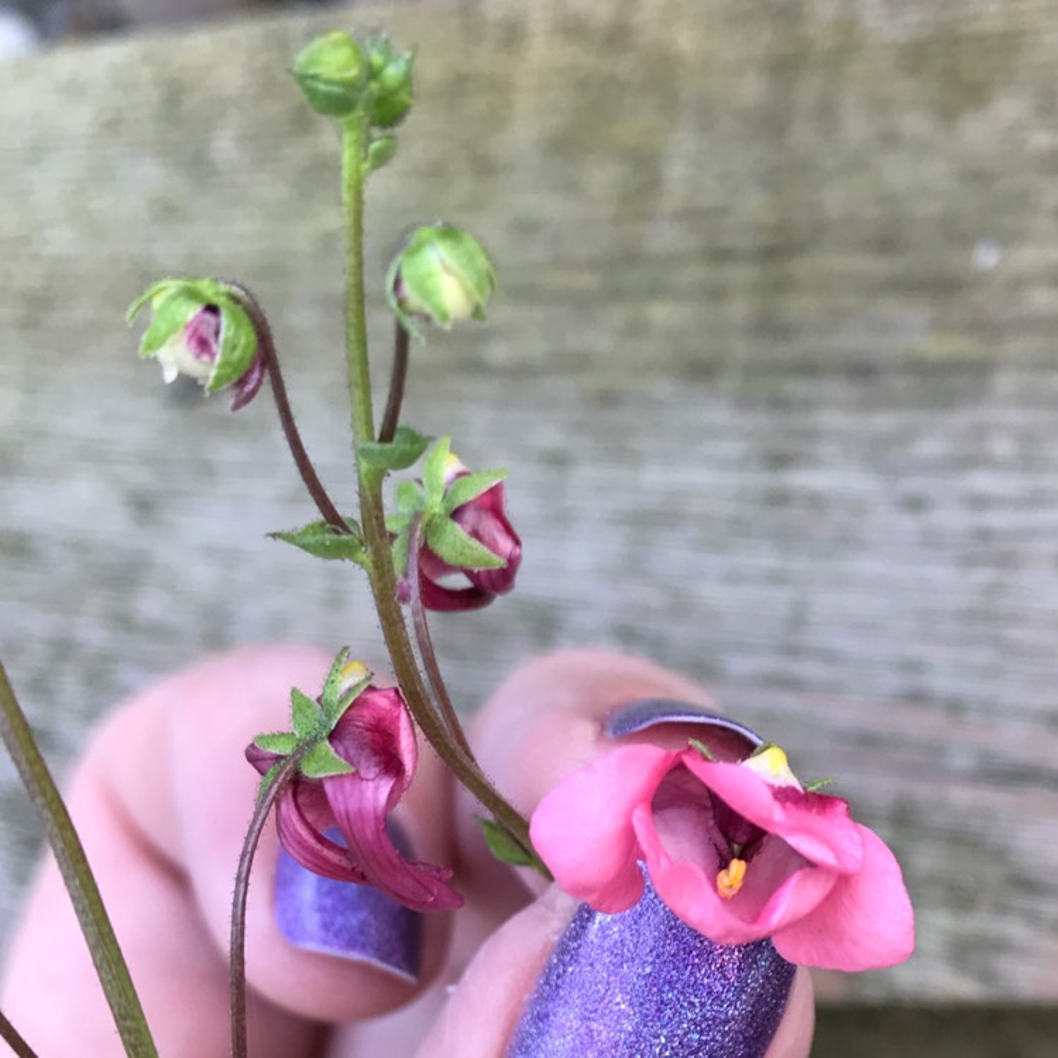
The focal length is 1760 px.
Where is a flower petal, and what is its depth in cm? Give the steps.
Position in the image: (786, 813)
Endpoints: (683, 756), (862, 854)
Apparent span = sqrt((862 - 683)^2 + (854 - 756)^2) = 204 px
Physical span: about 1.1 cm
Distance from the camera = focal length * physical span / apparent span = 1760 * 1.1 / 204 = 9.5 cm
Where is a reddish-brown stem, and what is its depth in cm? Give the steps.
Position in the image: (287, 411)
Endpoints: (239, 284), (337, 532)
Apparent span = sqrt((337 - 239)^2 + (532 - 284)^2) = 267 px
Physical span: about 1.6 cm
Distance from the camera = focal length * physical span / apparent span = 1760 * 1.6 / 267 = 10.5 cm
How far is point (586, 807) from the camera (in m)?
0.097
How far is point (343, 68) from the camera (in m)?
0.103
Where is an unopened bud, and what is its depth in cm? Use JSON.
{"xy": [202, 336], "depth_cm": 10.4}
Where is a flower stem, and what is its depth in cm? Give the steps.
Position in the image: (375, 504)
Endpoints: (347, 120), (528, 848)
Apparent span = sqrt((528 - 347)^2 + (848 - 120)^2) = 750 px
Physical span: about 4.3 cm
Distance from the camera = focal length * physical span / apparent span = 1760 * 4.3 / 750 = 10.1 cm
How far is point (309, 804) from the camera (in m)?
0.109
